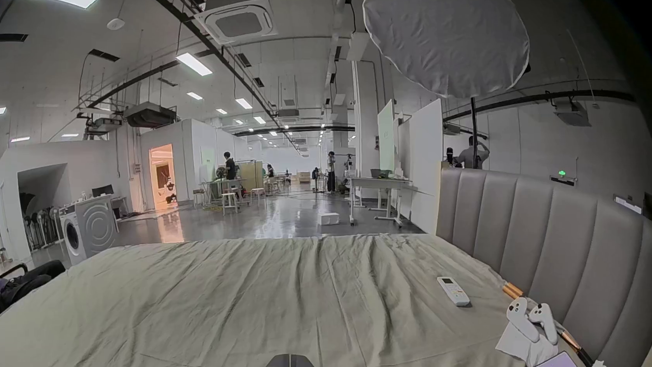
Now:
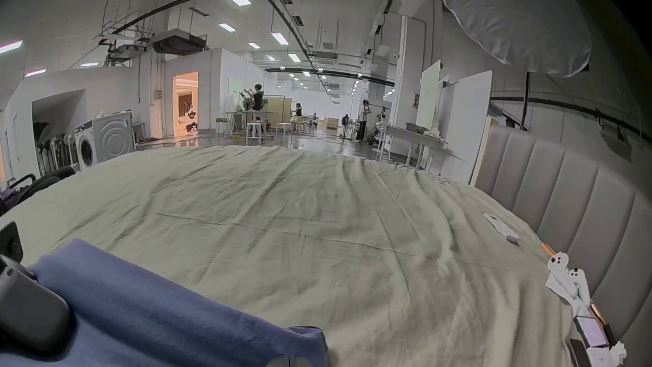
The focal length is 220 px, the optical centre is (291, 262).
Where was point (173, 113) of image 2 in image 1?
[152, 186]
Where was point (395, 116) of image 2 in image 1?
[360, 161]
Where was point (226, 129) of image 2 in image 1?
[204, 200]
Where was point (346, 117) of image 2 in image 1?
[316, 170]
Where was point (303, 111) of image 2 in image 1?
[275, 171]
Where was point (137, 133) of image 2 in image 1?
[120, 208]
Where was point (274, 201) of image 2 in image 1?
[230, 333]
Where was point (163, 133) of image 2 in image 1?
[145, 207]
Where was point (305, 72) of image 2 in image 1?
[272, 132]
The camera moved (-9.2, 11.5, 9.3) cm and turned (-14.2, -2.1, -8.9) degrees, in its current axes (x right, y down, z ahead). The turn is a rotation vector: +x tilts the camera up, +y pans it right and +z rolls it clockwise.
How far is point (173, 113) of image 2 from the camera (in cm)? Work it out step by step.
Match in image 1: (152, 186)
Lens distortion: too large to triangulate
Depth ≈ 541.5 cm
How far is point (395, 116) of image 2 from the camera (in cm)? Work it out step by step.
Match in image 1: (360, 161)
Lens distortion: too large to triangulate
Depth ≈ 425.1 cm
